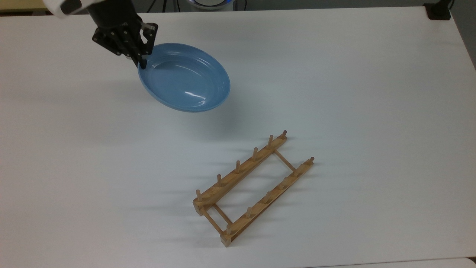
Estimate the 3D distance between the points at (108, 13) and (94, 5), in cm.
2.5
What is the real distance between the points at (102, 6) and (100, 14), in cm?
1.6
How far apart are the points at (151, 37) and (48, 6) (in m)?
0.17
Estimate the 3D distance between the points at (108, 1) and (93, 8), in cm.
2.7
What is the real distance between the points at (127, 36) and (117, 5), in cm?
7.1
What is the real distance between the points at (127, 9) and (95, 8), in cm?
5.2
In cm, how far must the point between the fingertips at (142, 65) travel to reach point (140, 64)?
1.9
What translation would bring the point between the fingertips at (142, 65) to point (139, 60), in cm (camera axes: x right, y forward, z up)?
0.1, -2.7, 0.4
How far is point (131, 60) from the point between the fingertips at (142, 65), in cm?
2.8
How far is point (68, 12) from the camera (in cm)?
50.7
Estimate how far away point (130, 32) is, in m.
0.61
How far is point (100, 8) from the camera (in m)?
0.54
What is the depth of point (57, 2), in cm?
49.4
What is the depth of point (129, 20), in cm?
57.6
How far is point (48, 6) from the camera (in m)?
0.50
